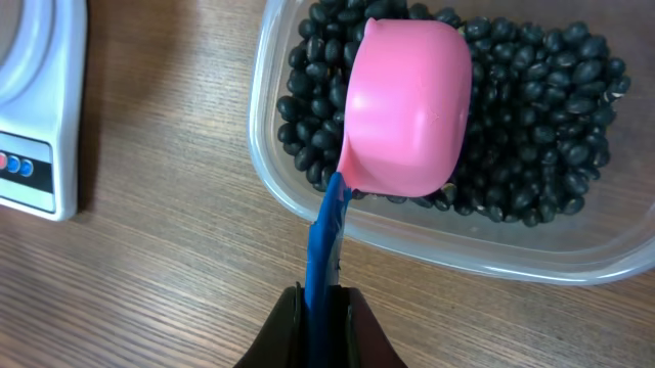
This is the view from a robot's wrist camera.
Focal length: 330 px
| pixel x=277, y=263 distance from lens | 221 mm |
| which farther pixel x=148, y=292 or pixel x=588, y=75 | Pixel x=148, y=292 |
| depth at pixel x=438, y=323 | 196 mm |
| proximity winner pixel x=543, y=177 vs pixel x=369, y=253 | Pixel x=543, y=177 |
| pixel x=243, y=41 z-depth | 214 mm |
